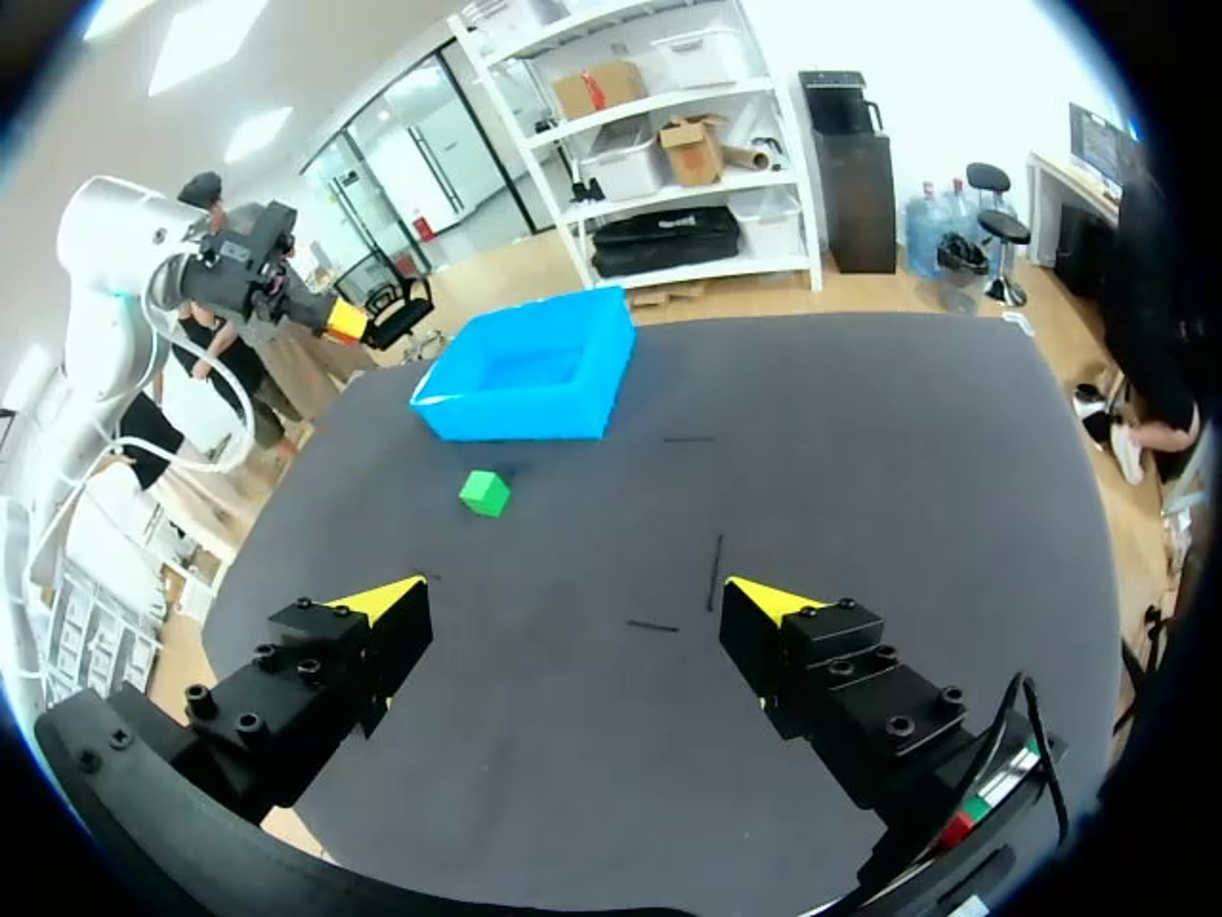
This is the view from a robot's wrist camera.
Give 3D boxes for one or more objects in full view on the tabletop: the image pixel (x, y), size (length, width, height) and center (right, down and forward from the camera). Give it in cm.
1. green cube: [484, 491]; [3.5, 3.3, 2.7]; [-11.6, 3.7, 36.8] cm

